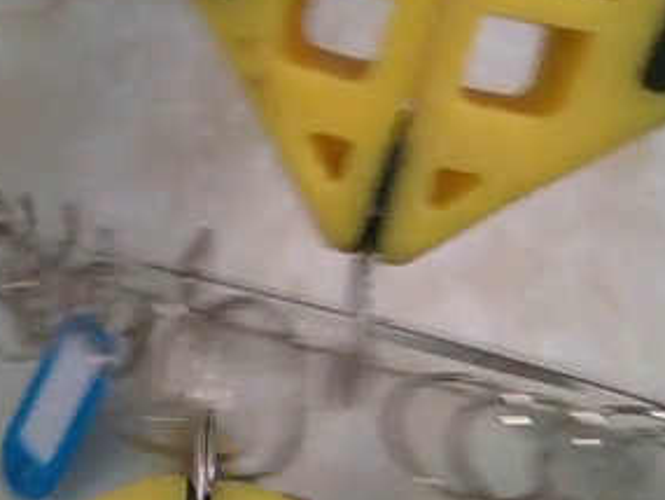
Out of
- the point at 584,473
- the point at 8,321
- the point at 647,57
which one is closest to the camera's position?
the point at 647,57

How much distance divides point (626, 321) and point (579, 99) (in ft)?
0.541

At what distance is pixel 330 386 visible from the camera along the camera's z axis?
237mm

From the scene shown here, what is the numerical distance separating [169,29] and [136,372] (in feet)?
0.411

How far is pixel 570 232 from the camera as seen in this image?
0.848ft

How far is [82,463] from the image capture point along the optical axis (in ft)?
0.738

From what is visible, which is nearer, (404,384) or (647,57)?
(647,57)

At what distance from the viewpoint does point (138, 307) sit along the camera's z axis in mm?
247

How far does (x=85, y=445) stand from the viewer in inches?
8.96

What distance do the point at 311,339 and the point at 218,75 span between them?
0.319 ft

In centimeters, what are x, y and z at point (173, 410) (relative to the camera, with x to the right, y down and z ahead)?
(-4.0, 4.0, 23.0)

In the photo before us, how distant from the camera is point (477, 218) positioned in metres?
0.101

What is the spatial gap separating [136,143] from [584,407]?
0.479ft

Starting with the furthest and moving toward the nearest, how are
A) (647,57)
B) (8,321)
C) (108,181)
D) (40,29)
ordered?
(40,29)
(108,181)
(8,321)
(647,57)

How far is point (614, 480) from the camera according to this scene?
0.223m

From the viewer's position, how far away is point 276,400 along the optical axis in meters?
0.234

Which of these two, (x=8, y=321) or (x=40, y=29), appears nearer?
(x=8, y=321)

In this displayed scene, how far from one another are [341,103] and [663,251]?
0.182 meters

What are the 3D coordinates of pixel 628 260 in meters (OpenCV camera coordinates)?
(0.076, 0.002, 0.254)

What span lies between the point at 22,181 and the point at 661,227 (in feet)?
0.598

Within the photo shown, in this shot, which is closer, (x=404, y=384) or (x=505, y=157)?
(x=505, y=157)

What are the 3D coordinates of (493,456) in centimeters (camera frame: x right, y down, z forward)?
(3.7, 4.8, 22.7)

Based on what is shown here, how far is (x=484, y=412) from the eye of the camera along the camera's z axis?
0.764 ft
